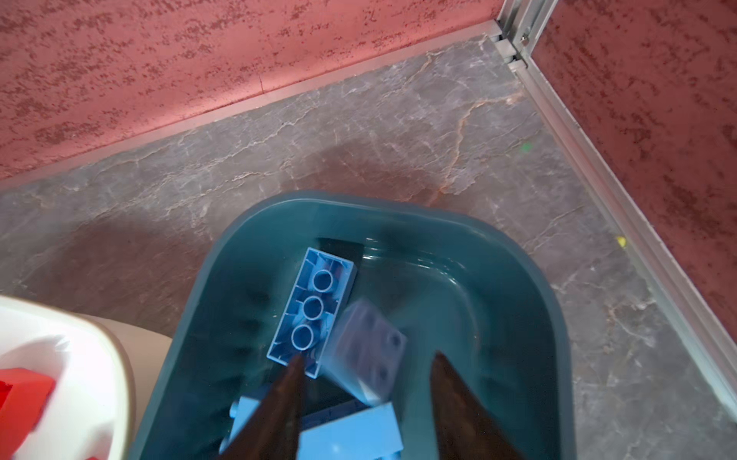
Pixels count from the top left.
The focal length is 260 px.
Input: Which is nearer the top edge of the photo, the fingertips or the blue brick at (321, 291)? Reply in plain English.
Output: The blue brick at (321, 291) is closer to the top edge than the fingertips.
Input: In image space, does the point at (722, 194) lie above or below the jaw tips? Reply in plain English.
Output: The point at (722, 194) appears above the jaw tips in the picture.
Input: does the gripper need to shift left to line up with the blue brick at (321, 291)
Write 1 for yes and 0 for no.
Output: 1
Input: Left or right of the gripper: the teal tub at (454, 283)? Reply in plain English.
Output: From the hand's current position, the teal tub at (454, 283) is to the right.
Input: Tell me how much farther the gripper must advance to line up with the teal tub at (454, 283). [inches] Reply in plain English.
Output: Measured along the approach axis, the fingertips are short of the teal tub at (454, 283) by 2.8 in.
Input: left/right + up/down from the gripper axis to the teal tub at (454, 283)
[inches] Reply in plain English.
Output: The in-plane displacement from the gripper axis to the teal tub at (454, 283) amounts to 2.4 in to the right and 0.8 in down.
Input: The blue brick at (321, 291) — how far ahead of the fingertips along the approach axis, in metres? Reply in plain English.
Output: Projected onto the approach axis, the distance from the fingertips to the blue brick at (321, 291) comes to 0.062 m.
